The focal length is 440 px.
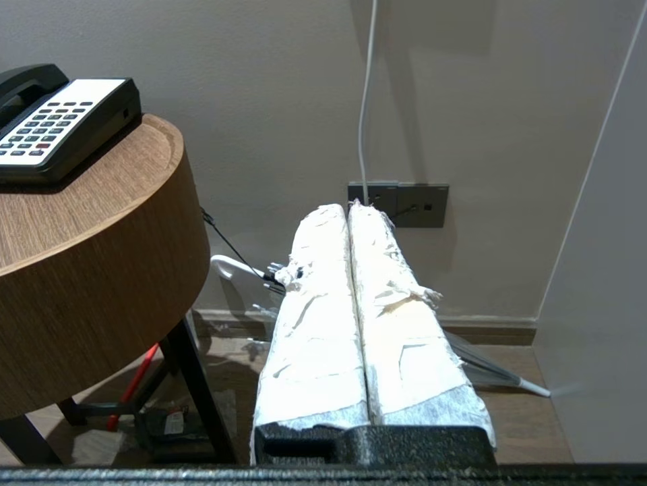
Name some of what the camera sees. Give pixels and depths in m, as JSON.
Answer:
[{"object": "wall socket", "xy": [402, 203], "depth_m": 0.781}]

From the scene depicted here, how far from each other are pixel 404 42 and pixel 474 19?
0.097 meters

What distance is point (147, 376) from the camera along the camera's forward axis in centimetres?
94.4

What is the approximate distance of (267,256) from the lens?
890 mm

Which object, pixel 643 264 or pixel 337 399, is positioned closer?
pixel 337 399

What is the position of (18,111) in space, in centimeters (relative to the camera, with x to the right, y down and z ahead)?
(-36.0, -15.5, 49.3)

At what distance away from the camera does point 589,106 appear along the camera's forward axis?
65.6 centimetres

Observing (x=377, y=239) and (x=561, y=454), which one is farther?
(x=561, y=454)

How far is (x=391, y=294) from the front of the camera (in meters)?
0.086

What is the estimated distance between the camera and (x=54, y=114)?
19.12 inches

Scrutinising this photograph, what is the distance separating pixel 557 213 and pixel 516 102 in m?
0.233

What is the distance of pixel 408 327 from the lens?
0.080 meters

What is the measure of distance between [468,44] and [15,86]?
1.922 ft

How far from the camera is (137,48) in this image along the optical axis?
64.4cm

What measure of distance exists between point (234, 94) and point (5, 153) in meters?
0.342

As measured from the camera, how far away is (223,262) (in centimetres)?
89.9

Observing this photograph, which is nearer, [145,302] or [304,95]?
[145,302]

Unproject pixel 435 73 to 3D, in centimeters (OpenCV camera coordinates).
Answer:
(16.3, -24.9, 64.2)
